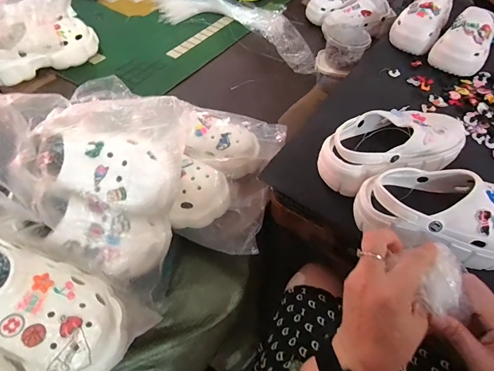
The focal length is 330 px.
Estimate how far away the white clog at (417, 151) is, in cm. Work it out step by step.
Edge pixels: (316, 167), (462, 123)
Physical size ≈ 24.8 cm
Apparent size = √((462 − 316)² + (167 − 123)²) = 152 px
Depth = focal length × physical size ÷ apparent size = 330 × 24.8 ÷ 152 = 53.8 cm
